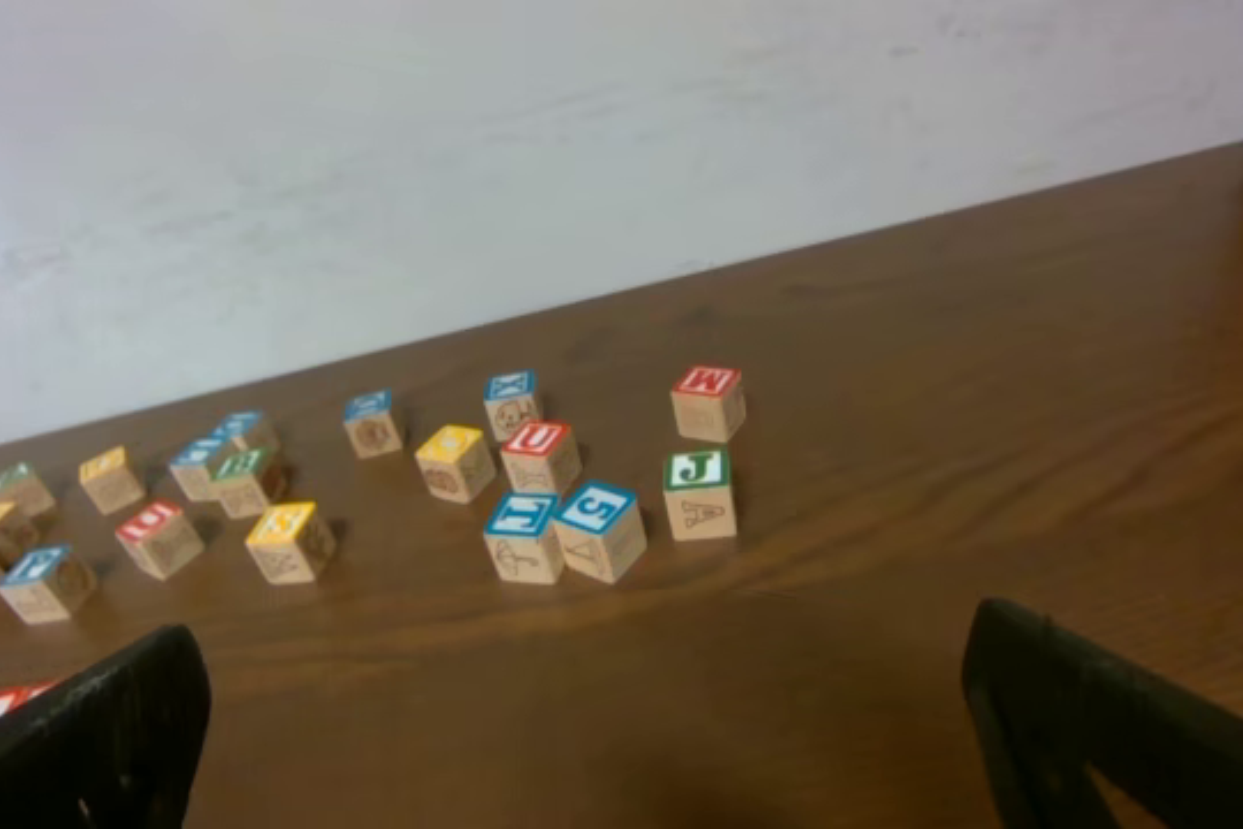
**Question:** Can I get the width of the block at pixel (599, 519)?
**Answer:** 38 mm

